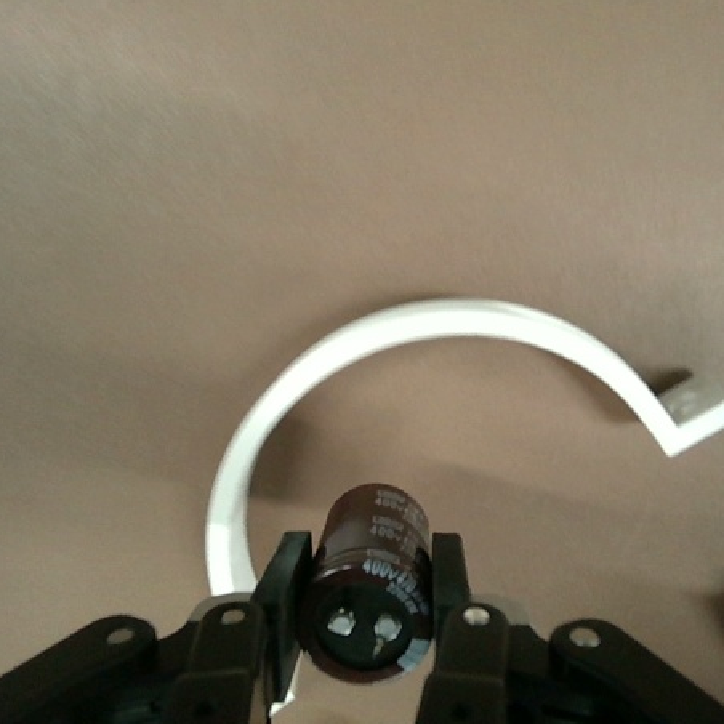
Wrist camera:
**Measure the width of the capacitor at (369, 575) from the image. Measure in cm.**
2.7 centimeters

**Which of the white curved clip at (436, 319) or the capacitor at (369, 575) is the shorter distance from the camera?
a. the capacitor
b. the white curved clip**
a. the capacitor

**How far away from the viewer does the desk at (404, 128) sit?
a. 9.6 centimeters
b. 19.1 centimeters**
b. 19.1 centimeters

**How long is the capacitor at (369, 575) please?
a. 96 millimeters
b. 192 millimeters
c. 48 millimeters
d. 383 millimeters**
c. 48 millimeters

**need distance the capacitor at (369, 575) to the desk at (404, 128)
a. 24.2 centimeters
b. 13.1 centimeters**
b. 13.1 centimeters

